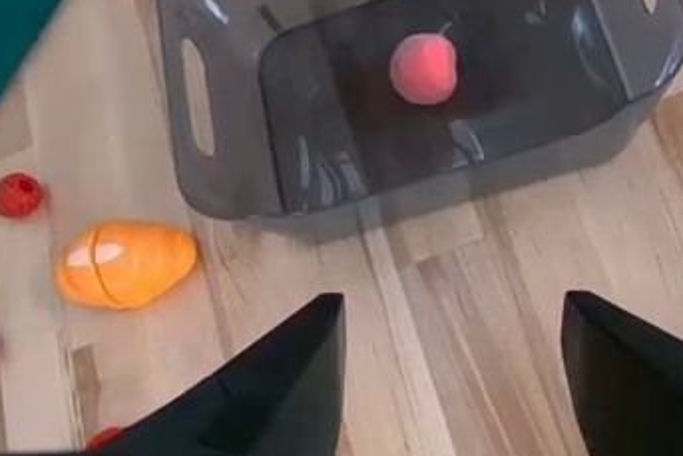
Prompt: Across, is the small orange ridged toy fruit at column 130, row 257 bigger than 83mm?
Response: No

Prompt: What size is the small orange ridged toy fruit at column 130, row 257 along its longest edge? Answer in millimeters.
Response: 65mm

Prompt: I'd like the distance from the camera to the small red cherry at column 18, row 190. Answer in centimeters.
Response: 34.7cm

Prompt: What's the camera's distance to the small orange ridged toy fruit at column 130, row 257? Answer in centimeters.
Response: 30.6cm

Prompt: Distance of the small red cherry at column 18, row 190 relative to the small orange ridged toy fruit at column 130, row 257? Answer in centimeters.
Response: 9.5cm

